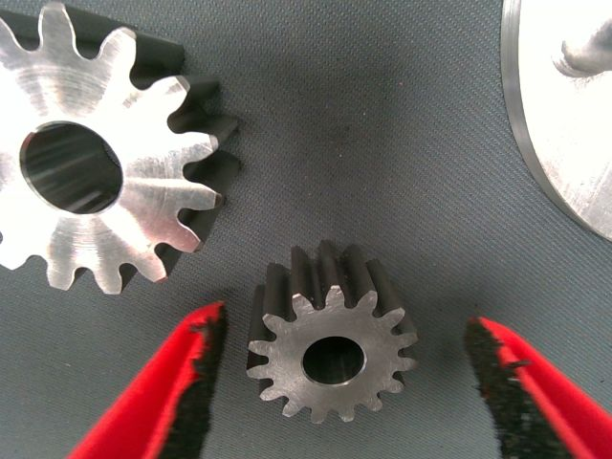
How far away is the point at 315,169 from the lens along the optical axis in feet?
0.32

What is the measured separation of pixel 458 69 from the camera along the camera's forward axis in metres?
0.09

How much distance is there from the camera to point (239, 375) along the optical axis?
12.4 centimetres

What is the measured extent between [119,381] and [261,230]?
72 millimetres

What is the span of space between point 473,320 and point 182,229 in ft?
0.27

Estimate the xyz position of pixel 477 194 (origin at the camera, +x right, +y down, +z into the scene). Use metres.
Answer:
(0.046, -0.011, 0.103)

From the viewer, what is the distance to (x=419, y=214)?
0.343ft

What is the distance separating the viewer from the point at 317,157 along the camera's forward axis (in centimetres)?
9.6

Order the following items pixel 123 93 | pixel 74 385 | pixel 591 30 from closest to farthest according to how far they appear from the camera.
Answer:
pixel 123 93, pixel 591 30, pixel 74 385

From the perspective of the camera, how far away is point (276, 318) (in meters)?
0.08

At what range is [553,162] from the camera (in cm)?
9.3

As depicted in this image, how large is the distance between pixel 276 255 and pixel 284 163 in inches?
1.06

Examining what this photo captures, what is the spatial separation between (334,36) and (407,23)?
0.02m

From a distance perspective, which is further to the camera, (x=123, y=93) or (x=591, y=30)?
(x=591, y=30)

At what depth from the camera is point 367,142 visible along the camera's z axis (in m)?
0.10

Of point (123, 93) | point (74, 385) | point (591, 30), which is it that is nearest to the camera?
point (123, 93)

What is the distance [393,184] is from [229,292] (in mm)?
56

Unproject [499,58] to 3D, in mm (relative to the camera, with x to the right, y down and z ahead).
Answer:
(45, -42, 89)

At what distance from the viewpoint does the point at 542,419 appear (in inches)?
2.67

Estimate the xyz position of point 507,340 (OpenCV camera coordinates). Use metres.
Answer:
(0.046, 0.025, 0.087)

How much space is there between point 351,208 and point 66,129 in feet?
0.22

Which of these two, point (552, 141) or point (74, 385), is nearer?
point (552, 141)
